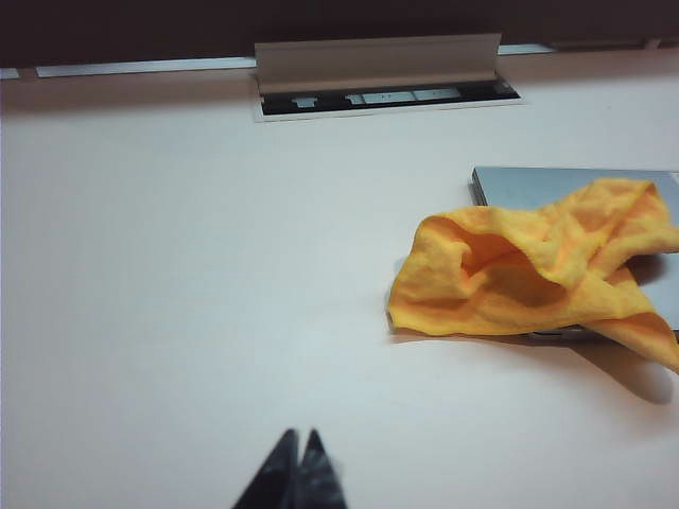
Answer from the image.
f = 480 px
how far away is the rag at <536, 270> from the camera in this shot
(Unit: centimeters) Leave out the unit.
39.7
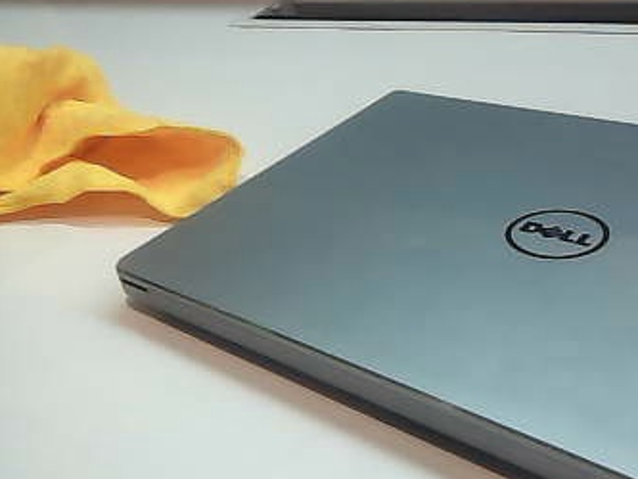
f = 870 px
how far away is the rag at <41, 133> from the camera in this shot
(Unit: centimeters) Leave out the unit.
51.9
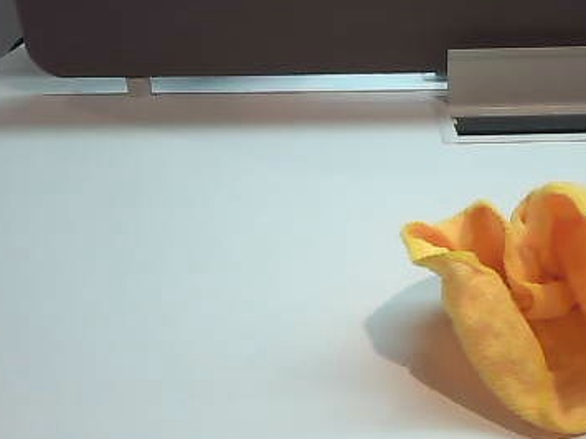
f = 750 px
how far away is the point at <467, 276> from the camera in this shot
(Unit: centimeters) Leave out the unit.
34.1
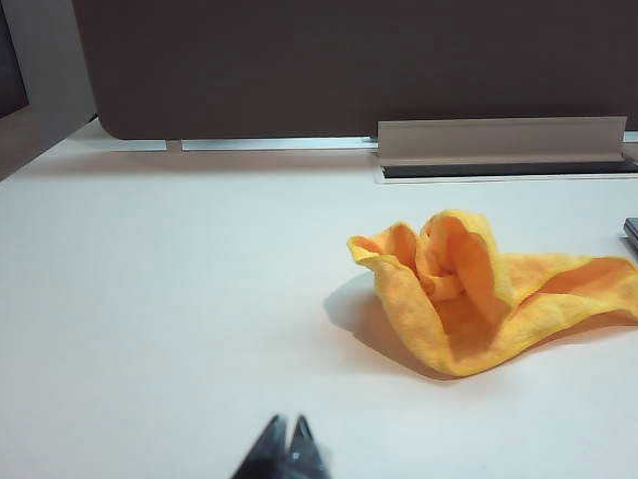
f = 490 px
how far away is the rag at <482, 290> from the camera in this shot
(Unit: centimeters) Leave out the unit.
35.3
